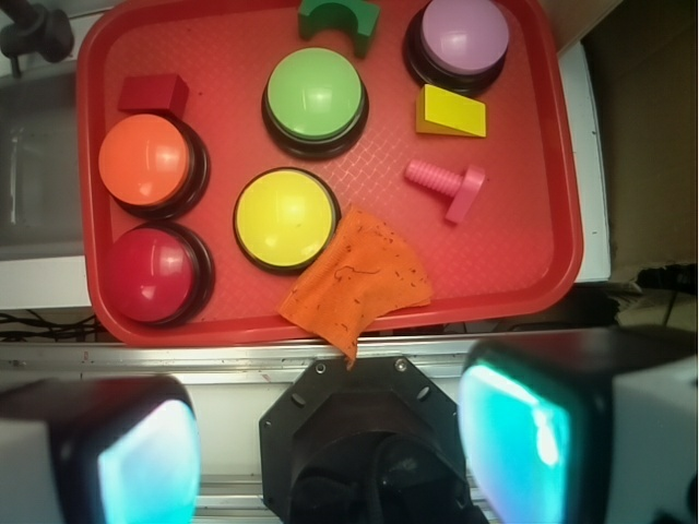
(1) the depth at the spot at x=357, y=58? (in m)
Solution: 0.319 metres
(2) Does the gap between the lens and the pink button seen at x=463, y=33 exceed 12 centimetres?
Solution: Yes
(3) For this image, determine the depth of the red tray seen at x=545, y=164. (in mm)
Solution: 317 millimetres
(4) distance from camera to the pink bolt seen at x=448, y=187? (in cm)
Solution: 30.0 centimetres
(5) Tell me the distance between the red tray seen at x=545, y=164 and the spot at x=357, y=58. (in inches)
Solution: 7.7 inches
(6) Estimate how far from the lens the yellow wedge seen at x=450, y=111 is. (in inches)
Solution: 11.9 inches
